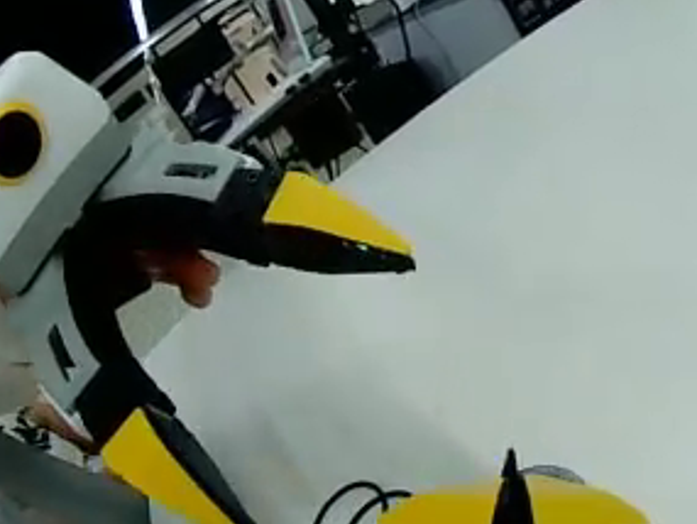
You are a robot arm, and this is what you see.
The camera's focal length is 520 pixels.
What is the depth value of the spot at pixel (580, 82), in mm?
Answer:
~405 mm
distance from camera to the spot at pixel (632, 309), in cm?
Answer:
~18.9 cm
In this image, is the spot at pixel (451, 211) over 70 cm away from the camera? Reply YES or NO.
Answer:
NO
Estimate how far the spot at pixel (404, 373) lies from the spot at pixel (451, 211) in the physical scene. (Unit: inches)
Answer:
~5.7 in
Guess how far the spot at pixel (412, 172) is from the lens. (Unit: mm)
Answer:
~471 mm
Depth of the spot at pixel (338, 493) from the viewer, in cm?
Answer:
~22.1 cm
